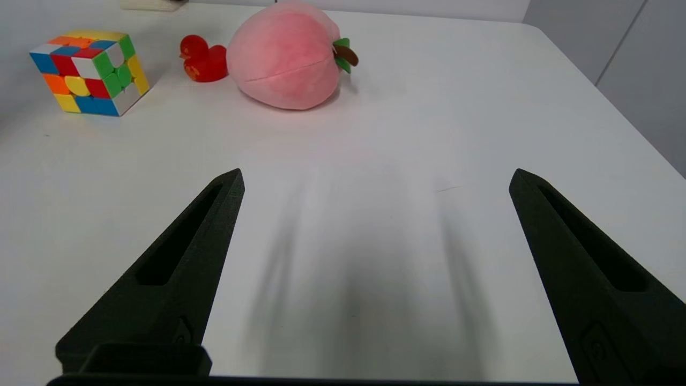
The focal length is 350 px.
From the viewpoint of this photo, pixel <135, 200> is 24.0 centimetres away.
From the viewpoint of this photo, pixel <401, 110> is 33.5 centimetres away.
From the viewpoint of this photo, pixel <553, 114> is 34.0 centimetres away.
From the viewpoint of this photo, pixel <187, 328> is 8.5 centimetres away.
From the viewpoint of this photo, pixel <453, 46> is 44.9 centimetres away.
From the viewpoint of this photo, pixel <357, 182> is 26.3 centimetres away.
